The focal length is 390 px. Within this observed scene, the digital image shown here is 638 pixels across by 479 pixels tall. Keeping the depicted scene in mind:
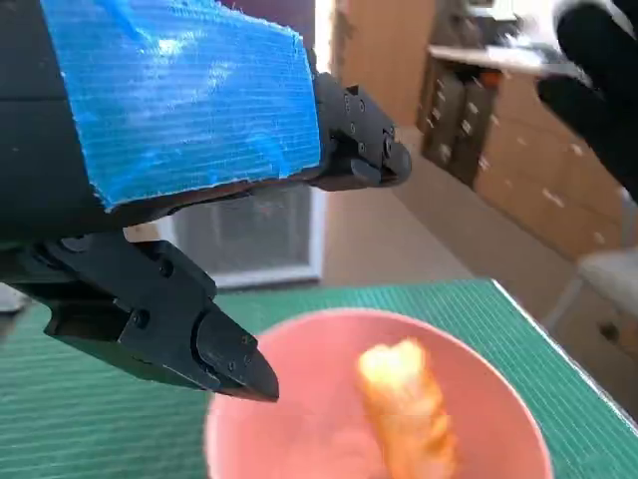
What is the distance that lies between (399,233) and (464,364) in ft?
6.17

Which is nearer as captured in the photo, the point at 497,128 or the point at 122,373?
the point at 122,373

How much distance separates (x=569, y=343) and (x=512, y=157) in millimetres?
1227

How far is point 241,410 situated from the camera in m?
0.26

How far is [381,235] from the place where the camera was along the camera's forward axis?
2112 mm

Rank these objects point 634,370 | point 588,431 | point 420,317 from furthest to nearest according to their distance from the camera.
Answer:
point 634,370 → point 420,317 → point 588,431

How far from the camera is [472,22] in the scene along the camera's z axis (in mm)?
2772

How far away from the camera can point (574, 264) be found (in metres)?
1.91

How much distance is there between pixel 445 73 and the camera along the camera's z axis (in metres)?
2.97

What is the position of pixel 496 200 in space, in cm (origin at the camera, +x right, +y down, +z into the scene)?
(112.1, -26.2, 243.6)

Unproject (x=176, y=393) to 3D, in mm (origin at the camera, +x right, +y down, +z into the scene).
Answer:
(-128, 137, 353)

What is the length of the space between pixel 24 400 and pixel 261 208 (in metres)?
1.23

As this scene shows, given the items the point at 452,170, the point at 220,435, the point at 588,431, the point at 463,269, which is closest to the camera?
the point at 220,435

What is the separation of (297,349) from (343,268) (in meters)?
1.51

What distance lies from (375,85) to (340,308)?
3207 millimetres

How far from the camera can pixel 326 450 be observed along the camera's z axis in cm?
30.0

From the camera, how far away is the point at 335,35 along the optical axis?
10.238 feet

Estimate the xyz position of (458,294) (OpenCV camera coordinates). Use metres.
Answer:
(0.183, 0.069, 0.509)

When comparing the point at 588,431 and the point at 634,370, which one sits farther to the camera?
the point at 634,370

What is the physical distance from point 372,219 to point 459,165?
1033 millimetres

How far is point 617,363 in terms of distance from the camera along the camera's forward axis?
1.36m

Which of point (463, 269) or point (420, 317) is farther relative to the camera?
point (463, 269)

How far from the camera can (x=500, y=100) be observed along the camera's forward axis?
2.36m
